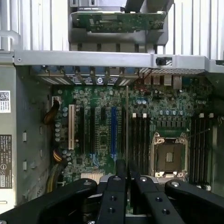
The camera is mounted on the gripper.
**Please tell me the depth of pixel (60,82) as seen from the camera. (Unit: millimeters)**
That's 318 millimeters.

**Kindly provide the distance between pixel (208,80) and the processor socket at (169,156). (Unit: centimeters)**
I get 17.2 centimeters.

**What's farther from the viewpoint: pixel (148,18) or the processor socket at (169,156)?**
That's the processor socket at (169,156).

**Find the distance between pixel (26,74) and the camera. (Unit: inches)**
About 9.4 inches.

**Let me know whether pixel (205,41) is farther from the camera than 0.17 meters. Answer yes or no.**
Yes

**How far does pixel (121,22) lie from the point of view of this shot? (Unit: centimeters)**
Depth: 32.6 centimeters.

